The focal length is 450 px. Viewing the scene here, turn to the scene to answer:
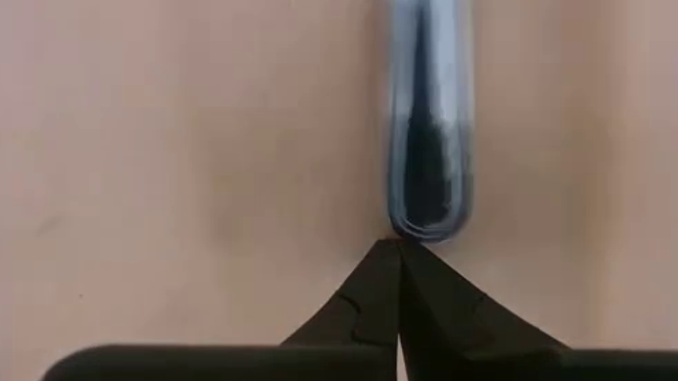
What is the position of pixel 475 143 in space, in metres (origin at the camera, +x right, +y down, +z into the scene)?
(0.030, -0.010, 0.096)

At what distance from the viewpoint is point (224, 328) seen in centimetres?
11.6

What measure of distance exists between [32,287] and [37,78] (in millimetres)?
54

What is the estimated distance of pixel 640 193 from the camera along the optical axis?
0.315ft

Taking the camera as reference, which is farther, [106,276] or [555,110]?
[106,276]

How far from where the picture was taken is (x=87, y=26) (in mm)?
99

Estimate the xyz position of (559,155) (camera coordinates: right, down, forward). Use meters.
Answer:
(0.049, -0.008, 0.096)

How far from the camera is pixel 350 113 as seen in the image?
0.097m

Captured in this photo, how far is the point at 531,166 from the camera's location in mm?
97

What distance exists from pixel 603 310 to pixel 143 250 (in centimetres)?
11.3

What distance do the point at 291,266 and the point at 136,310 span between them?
0.142ft

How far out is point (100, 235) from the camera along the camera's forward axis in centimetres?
11.2

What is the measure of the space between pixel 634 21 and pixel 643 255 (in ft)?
0.172

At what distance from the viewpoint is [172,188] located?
0.107 m

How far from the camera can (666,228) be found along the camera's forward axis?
3.83 inches

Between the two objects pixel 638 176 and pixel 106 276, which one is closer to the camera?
pixel 638 176

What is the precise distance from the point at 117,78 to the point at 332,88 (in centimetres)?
4.9

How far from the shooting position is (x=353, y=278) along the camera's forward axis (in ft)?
0.266

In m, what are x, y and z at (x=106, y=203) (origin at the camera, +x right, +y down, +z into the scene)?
(-0.056, 0.003, 0.110)

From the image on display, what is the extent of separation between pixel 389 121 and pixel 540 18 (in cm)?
3.7
